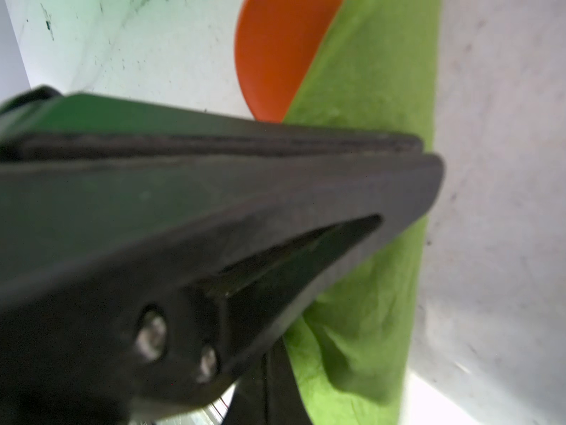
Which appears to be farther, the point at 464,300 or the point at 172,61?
the point at 172,61

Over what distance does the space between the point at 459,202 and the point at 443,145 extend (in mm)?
15

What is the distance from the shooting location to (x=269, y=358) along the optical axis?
76mm

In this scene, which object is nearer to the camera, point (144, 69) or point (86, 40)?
point (144, 69)

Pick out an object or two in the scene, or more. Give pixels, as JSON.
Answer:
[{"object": "napkin", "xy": [368, 110]}]

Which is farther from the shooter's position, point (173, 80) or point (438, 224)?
point (173, 80)

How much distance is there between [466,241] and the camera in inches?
2.70

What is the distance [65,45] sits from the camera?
0.633 ft

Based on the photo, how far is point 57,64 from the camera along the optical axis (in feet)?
0.719

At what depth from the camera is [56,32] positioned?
0.646ft

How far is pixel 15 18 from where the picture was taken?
0.267 meters

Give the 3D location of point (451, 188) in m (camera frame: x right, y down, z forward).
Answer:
(0.044, -0.006, 0.066)

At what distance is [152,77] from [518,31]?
0.150m

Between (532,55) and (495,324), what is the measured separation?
2.45 inches

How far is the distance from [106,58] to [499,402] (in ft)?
0.838

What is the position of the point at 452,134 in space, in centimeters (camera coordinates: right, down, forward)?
(4.2, -1.8, 6.2)

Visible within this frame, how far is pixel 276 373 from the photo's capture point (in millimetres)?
71

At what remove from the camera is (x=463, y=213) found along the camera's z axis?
67 mm
